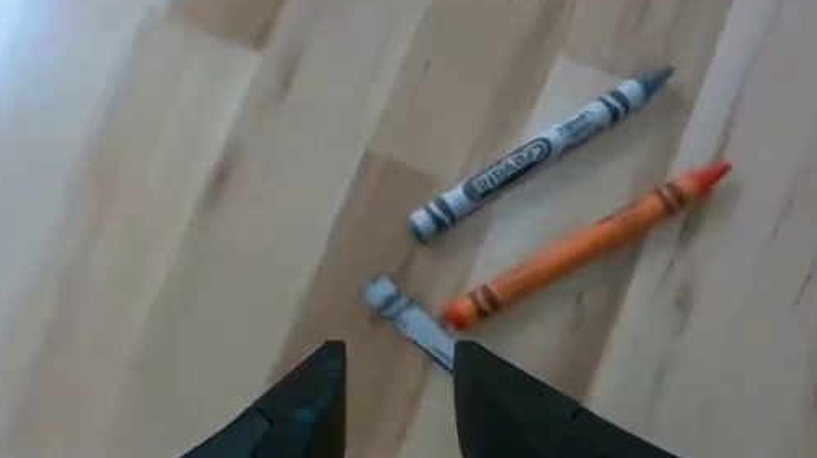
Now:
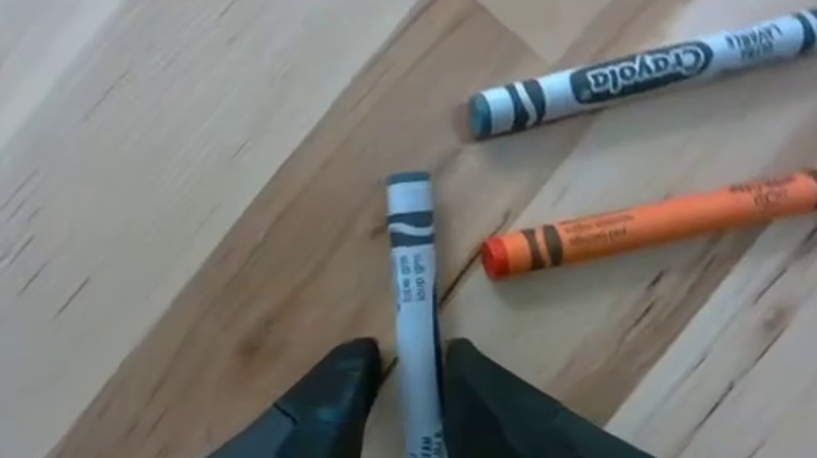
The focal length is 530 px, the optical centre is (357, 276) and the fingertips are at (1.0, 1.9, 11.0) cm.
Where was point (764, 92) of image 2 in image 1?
[605, 150]
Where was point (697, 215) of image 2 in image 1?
[583, 247]
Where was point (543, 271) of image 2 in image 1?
[490, 317]
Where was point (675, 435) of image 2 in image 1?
[634, 408]
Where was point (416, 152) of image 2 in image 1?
[386, 264]
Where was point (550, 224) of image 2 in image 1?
[484, 283]
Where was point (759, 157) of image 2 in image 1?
[620, 193]
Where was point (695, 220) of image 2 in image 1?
[583, 250]
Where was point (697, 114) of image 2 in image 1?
[561, 181]
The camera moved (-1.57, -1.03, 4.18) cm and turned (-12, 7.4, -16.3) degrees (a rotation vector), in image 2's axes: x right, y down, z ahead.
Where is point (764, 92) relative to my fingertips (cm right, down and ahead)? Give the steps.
In image 1: (605, 150)
Lens distortion: small
With the camera's turn undone = (605, 150) rotated by (12, -7.4, 16.3) degrees = (579, 105)
Shift in x = 579 - 764 = -185 px
Pixels from centre = 579 - 357 = 222 px
Depth = (focal length * move right - pixels from centre * move ahead) / shift = (530 * (-1.57) - 222 * 4.18) / (-185) = (-832.1 - 927.96) / (-185) = -1760.06 / (-185) = 9.5 cm
Right of the camera = (x - centre x) * depth / focal length = (764 - 357) * 9.5 / 530 = 7.3 cm
Down from the camera = (y - centre y) * depth / focal length = (92 - 276) * 9.5 / 530 = -3.3 cm
Offset = (right, down, depth) - fingertips = (7.3, -3.3, 9.5) - (1.0, 1.9, 11.0) = (6.3, -5.2, -1.5) cm
Between the fingers? no
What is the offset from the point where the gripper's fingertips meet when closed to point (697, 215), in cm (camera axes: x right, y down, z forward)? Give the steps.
In image 1: (583, 247)
Lens distortion: small
With the camera's turn undone = (583, 247) rotated by (12, -7.4, 16.3) degrees = (525, 193)
Shift in x = 525 - 697 = -172 px
Pixels from centre = 525 - 357 = 168 px
Depth = (focal length * move right - pixels from centre * move ahead) / shift = (530 * (-1.57) - 168 * 4.18) / (-172) = (-832.1 - 702.24) / (-172) = -1534.34 / (-172) = 8.9 cm
Right of the camera = (x - centre x) * depth / focal length = (697 - 357) * 8.9 / 530 = 5.7 cm
Down from the camera = (y - centre y) * depth / focal length = (215 - 276) * 8.9 / 530 = -1.0 cm
Offset = (right, down, depth) - fingertips = (5.7, -1.0, 8.9) - (1.0, 1.9, 11.0) = (4.7, -2.9, -2.1) cm
Between the fingers? no
